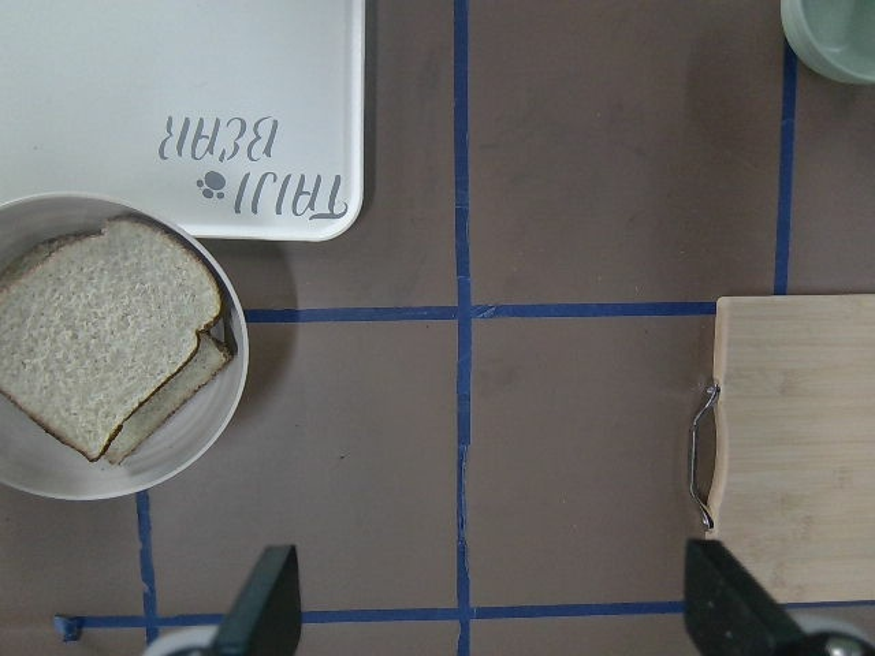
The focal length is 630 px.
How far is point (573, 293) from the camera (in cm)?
47.0
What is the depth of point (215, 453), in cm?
47.6
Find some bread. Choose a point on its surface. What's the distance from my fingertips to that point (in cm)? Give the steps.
Where the fingertips would meet: at (488, 561), depth: about 16.0 cm
Bread: at (101, 321), depth: about 41.1 cm
Forward = object depth - fingertip depth = 41.1 - 16.0 = 25.1 cm
Right of the fingertips: about -23.4 cm
Down from the fingertips: about -6.1 cm
Straight-line distance = sqrt(forward^2 + right^2 + down^2) = sqrt(25.1^2 + (-23.4)^2 + (-6.1)^2) = 34.9 cm
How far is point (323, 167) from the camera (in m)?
0.453
